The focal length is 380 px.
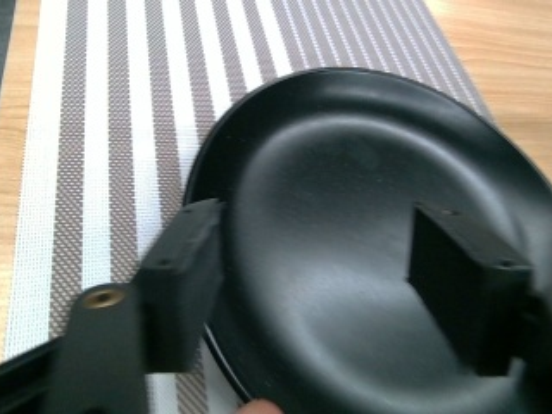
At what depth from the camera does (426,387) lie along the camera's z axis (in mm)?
168

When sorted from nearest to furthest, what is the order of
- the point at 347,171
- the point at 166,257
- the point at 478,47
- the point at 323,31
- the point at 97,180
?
the point at 166,257 < the point at 97,180 < the point at 347,171 < the point at 323,31 < the point at 478,47

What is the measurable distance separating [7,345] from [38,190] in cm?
6.7

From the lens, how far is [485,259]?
7.2 cm

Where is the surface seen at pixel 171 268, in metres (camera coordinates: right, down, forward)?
(-0.020, 0.012, 0.071)

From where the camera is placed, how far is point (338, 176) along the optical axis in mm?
211

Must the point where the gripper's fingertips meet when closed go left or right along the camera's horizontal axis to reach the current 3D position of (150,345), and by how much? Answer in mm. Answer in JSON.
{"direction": "left", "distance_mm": 36}

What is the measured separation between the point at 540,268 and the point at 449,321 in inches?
6.28

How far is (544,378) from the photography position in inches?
2.41

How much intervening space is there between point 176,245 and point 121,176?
120 millimetres

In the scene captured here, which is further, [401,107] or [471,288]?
[401,107]

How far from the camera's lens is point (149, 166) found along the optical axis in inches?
7.48

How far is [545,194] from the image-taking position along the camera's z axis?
213mm

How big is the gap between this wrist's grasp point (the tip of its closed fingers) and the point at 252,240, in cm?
6.9

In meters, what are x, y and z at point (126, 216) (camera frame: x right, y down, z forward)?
(-0.069, 0.004, 0.175)

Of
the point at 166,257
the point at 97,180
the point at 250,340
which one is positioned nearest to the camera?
the point at 166,257

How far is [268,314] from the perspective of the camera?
0.166 meters

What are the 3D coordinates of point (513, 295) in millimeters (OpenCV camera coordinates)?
(46, 17, 71)

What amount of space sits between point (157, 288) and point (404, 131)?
0.666ft

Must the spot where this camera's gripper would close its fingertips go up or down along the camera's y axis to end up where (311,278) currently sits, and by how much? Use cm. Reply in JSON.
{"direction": "down", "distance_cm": 2.7}

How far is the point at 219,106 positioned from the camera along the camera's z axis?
0.719 feet

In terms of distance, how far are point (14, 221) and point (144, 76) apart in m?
0.104

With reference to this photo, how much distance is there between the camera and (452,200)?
0.721 ft

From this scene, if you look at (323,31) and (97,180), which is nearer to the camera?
(97,180)

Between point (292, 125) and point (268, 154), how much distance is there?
0.085 ft

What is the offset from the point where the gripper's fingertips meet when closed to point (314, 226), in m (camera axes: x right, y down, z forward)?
(0.008, 0.003, 0.080)

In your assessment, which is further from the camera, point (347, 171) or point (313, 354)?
point (347, 171)
